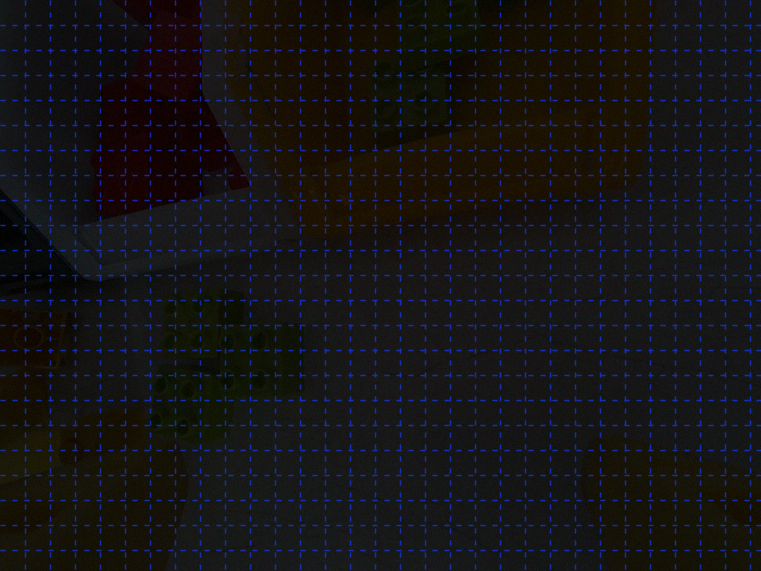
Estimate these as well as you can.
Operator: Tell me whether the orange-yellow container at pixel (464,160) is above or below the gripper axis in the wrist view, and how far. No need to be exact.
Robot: 4 cm up.
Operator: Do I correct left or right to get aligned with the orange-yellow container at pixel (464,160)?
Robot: Right.
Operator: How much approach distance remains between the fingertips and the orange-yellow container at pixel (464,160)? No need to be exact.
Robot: About 9 cm.
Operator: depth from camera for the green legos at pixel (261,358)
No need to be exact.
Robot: About 20 cm.
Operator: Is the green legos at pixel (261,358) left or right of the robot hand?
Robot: Left.
